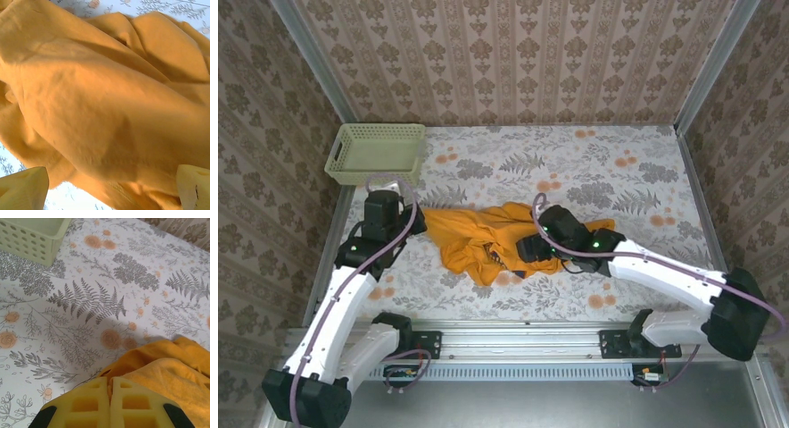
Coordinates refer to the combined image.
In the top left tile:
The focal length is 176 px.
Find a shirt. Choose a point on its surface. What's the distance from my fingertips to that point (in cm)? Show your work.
Where the fingertips would meet: at (112, 173), depth ≈ 9.3 cm
Shirt: at (113, 112), depth ≈ 12.5 cm
Forward = object depth − fingertip depth = 12.5 − 9.3 = 3.2 cm
Right of the fingertips ≈ 0.1 cm
Down from the fingertips ≈ -3.2 cm
Distance = √(forward² + right² + down²) = √(3.2² + 0.1² + (-3.2)²) = 4.5 cm
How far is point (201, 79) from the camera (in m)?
0.164
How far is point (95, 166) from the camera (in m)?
0.124
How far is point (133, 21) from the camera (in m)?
0.231
